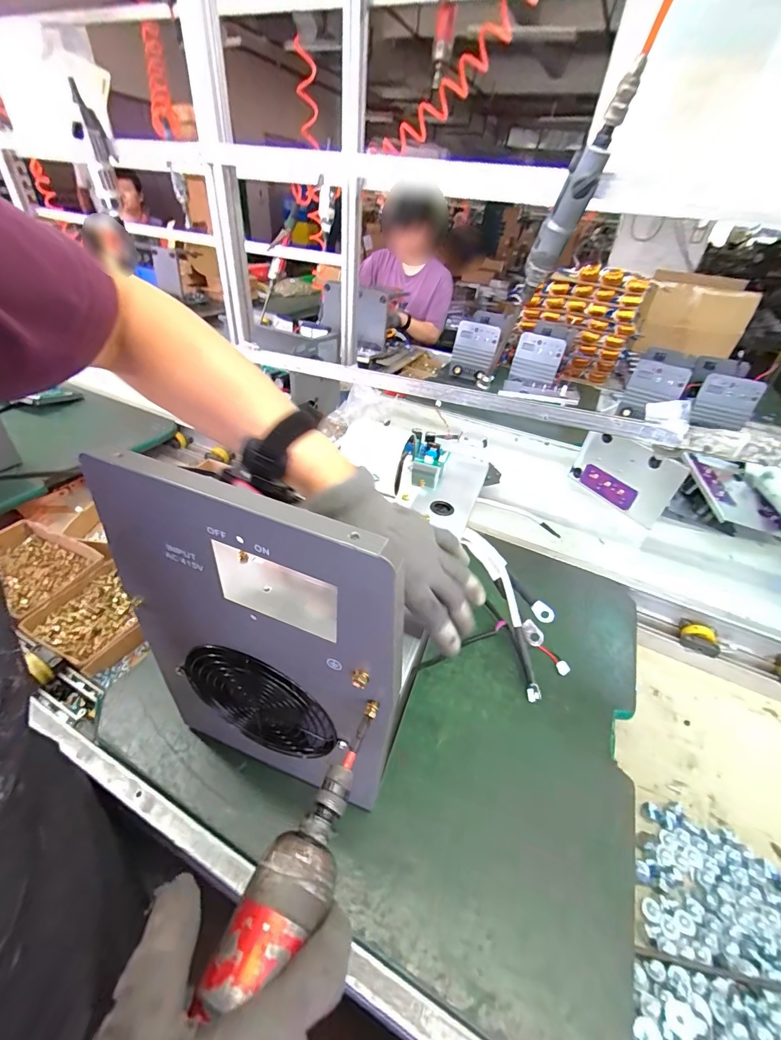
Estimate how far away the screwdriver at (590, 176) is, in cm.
49.5
